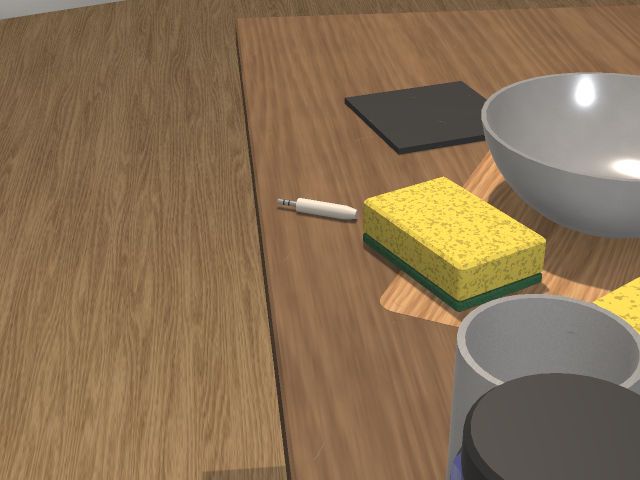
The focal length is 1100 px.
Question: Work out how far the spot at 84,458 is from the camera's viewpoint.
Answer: Approximately 1566 millimetres

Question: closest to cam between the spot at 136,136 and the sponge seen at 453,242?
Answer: The sponge seen at 453,242

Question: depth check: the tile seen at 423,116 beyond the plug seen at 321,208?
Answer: Yes

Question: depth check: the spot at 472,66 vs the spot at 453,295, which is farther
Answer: The spot at 472,66

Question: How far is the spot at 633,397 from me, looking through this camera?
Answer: Approximately 333 millimetres

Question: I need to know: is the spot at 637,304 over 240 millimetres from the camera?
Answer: Yes

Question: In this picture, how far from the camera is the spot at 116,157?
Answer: Approximately 2450 millimetres

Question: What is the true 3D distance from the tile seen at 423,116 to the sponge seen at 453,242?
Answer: Approximately 234 millimetres

